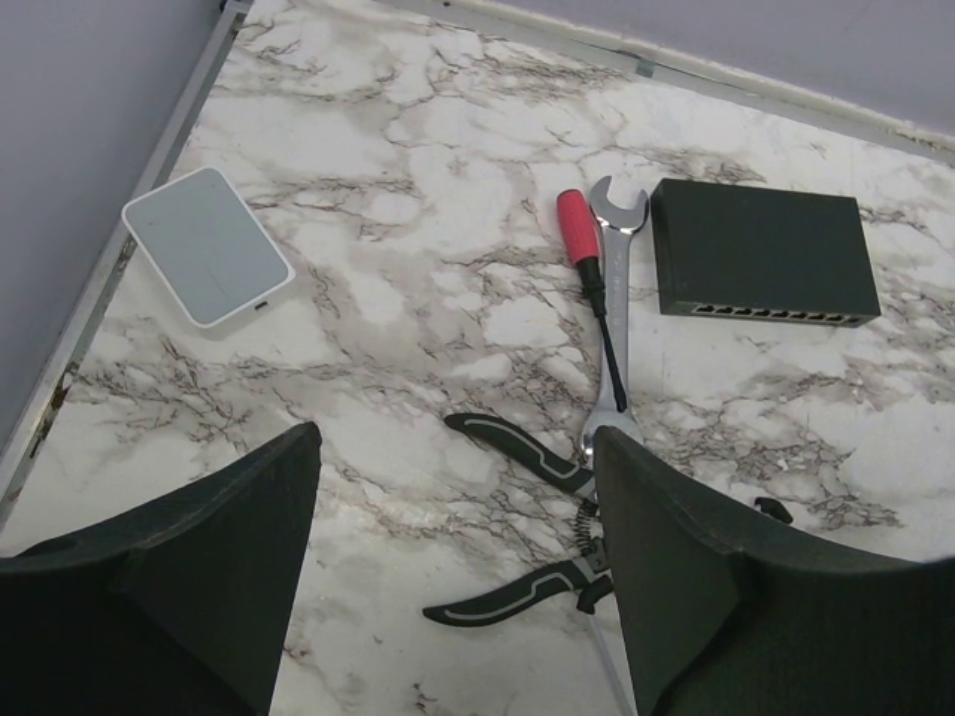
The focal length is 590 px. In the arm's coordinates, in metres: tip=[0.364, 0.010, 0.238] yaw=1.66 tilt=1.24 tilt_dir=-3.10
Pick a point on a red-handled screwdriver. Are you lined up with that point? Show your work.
Red-handled screwdriver: pixel (578, 227)
Where the gripper would land if lowered straight down: (419, 523)
Offset right in the picture ≈ 0.104 m
Offset up in the picture ≈ 0.205 m
Picture right, in the arm's axes = (cos(yaw), sin(yaw)) = (cos(1.66), sin(1.66)) = (-0.089, 0.996)
Picture up, in the arm's axes = (-sin(yaw), cos(yaw)) = (-0.996, -0.089)
Move = offset right × picture right + offset up × picture up = 0.104 × (-0.089, 0.996) + 0.205 × (-0.996, -0.089) = (-0.213, 0.085) m
Goal = tip + move = (0.364, 0.010) + (-0.213, 0.085) = (0.151, 0.095) m
Distance to move = √((-0.213)² + 0.085²) = 0.229 m
Lined up (within 0.02 m)? 0.229 ≥ 0.02, so no
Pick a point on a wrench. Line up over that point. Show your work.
Wrench: pixel (618, 223)
Where the gripper would land if lowered straight down: (419, 523)
Offset right in the picture ≈ 0.137 m
Offset up in the picture ≈ 0.217 m
Picture right, in the arm's axes = (cos(yaw), sin(yaw)) = (cos(1.66), sin(1.66)) = (-0.089, 0.996)
Picture up, in the arm's axes = (-sin(yaw), cos(yaw)) = (-0.996, -0.089)
Move = offset right × picture right + offset up × picture up = 0.137 × (-0.089, 0.996) + 0.217 × (-0.996, -0.089) = (-0.228, 0.117) m
Goal = tip + move = (0.364, 0.010) + (-0.228, 0.117) = (0.136, 0.127) m
Distance to move = √((-0.228)² + 0.117²) = 0.256 m
Already lined up (within 0.02 m)? 0.256 ≥ 0.02, so no
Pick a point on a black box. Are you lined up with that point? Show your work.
Black box: pixel (743, 252)
Where the gripper would land if lowered straight down: (419, 523)
Offset right in the picture ≈ 0.223 m
Offset up in the picture ≈ 0.188 m
Picture right, in the arm's axes = (cos(yaw), sin(yaw)) = (cos(1.66), sin(1.66)) = (-0.089, 0.996)
Picture up, in the arm's axes = (-sin(yaw), cos(yaw)) = (-0.996, -0.089)
Move = offset right × picture right + offset up × picture up = 0.223 × (-0.089, 0.996) + 0.188 × (-0.996, -0.089) = (-0.207, 0.205) m
Goal = tip + move = (0.364, 0.010) + (-0.207, 0.205) = (0.157, 0.215) m
Distance to move = √((-0.207)² + 0.205²) = 0.291 m
Lined up (within 0.02 m)? 0.291 ≥ 0.02, so no
